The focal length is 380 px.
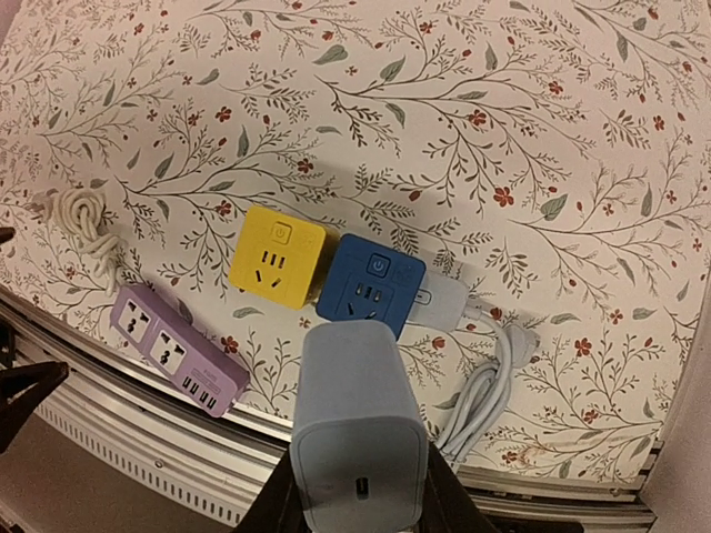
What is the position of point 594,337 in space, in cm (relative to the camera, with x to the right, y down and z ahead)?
(22.7, 6.9, 31.0)

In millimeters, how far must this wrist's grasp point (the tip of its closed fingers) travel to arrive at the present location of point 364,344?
32

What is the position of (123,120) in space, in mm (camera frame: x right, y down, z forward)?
(-268, -165, 358)

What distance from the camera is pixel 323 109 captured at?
1.088ft

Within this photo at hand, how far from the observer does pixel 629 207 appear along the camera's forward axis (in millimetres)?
301

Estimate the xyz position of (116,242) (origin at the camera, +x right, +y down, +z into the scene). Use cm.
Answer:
(-26.7, -2.4, 36.2)

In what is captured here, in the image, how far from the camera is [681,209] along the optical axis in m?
0.293

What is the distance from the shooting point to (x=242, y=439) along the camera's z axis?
358 millimetres

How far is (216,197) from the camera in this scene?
13.65 inches

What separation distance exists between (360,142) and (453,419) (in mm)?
258

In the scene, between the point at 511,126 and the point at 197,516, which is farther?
the point at 197,516

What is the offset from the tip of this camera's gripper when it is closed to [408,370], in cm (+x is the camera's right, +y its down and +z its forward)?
(4.5, 4.3, 23.9)

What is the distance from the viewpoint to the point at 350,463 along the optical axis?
69 millimetres

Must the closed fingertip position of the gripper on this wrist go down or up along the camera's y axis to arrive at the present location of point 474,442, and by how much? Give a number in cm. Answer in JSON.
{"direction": "down", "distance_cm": 10.5}

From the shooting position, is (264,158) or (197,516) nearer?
(264,158)

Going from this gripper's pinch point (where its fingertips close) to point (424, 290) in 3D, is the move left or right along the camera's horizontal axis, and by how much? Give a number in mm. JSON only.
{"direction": "right", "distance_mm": 53}

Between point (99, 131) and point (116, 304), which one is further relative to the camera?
point (99, 131)

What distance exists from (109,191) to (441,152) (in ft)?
1.177

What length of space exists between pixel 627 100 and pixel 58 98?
2.270ft

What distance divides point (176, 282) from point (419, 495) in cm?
34.6

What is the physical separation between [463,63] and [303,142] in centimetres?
17.0

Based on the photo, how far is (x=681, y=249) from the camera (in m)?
0.294

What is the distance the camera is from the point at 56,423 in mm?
388

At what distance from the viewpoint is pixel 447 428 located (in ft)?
1.010

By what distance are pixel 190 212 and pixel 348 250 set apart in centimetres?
19.5
